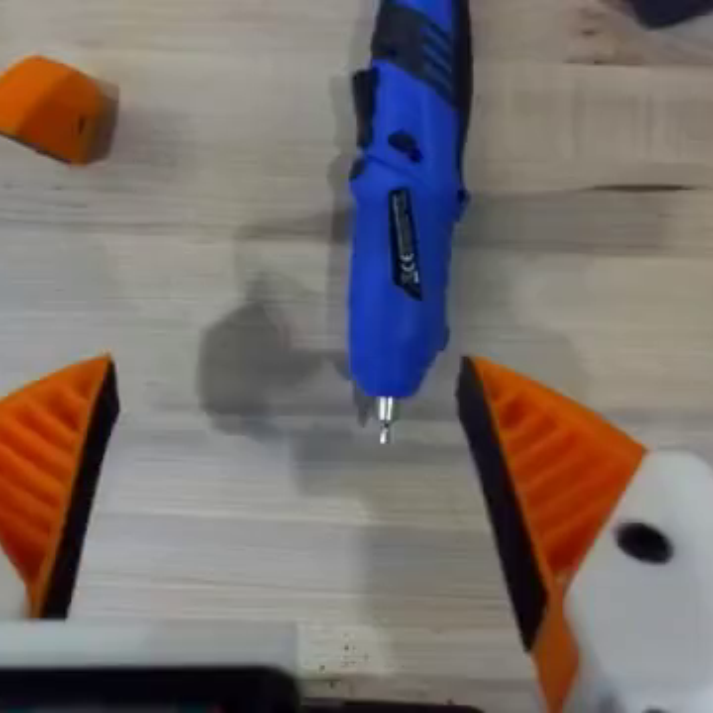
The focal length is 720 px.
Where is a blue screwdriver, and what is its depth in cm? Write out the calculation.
Position in the image: (410, 92)
Opposite edges: (354, 220), (455, 222)
Apparent span = √((455 - 354)² + (222 - 220)²) = 101 px
Real span ≈ 4.6 cm
Distance from the camera = focal length · real span / apparent span = 720 · 4.6 / 101 = 32.8 cm
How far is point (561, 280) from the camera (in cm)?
36.6
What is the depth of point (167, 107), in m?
0.360
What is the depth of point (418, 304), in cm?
32.5
